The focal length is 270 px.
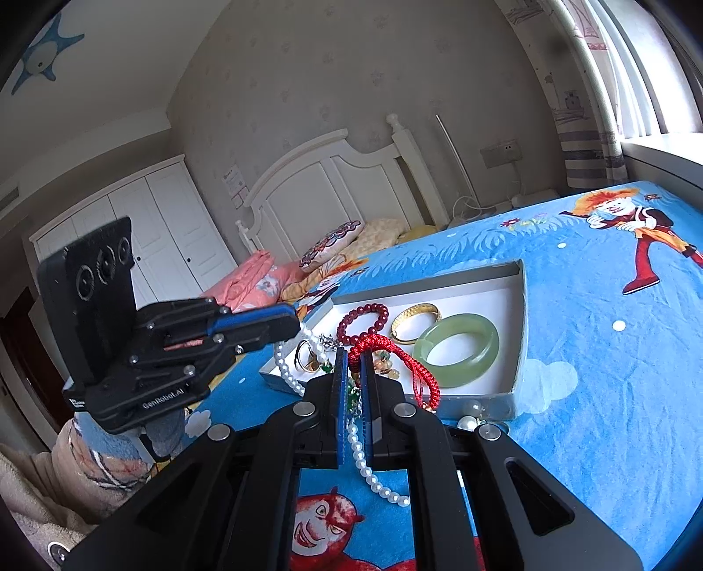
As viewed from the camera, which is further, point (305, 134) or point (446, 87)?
point (305, 134)

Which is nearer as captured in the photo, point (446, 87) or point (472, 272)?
point (472, 272)

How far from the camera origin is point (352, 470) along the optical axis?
0.17 metres

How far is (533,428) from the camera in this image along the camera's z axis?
128mm

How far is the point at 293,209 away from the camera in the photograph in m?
1.66

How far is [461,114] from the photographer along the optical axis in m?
0.92

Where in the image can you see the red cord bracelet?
(374, 342)

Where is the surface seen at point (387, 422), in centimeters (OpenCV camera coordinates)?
(1.1, 4.1, 7.8)

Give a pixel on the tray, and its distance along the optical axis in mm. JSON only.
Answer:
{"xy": [518, 373], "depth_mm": 138}

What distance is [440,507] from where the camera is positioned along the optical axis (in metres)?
0.04

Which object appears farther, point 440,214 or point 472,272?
point 440,214

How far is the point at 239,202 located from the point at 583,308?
7.334ft

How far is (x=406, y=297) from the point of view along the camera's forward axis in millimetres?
351

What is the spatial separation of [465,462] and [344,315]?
36.1 cm

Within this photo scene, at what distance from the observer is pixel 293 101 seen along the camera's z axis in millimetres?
1273

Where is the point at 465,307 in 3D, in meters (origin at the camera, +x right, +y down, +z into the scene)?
(0.124, 0.019, 0.280)

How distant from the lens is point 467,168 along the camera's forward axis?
41.08 inches

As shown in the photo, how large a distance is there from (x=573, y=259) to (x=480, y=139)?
0.98 m

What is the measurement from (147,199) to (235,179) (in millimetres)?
918
